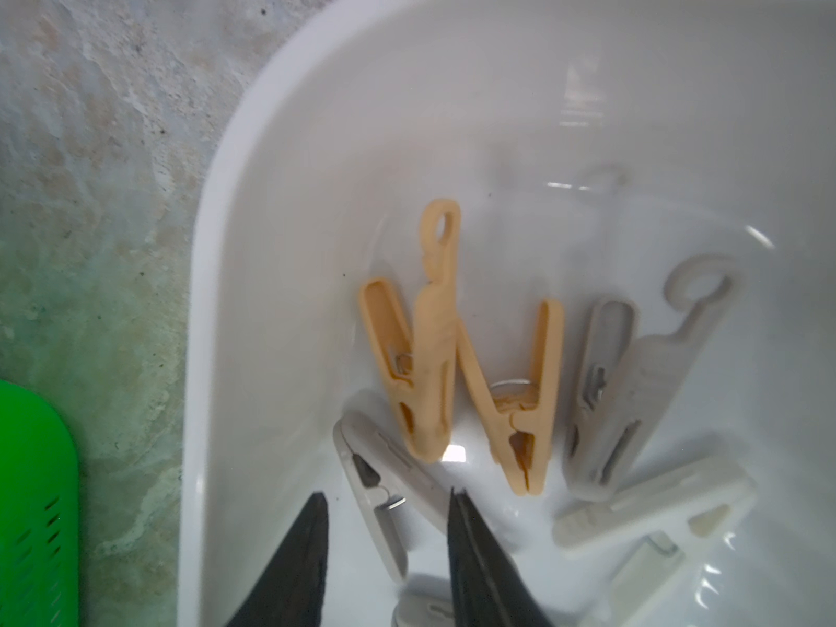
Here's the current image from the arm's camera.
### Check whether the tan clothespin at pixel <517, 416> sits less than 80 mm away from the jaw tips. Format: JSON
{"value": true}

### How big is the gap between the gripper tips and the white clothespin at pixel <684, 508> in millimetres? Format: JSON
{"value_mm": 91}

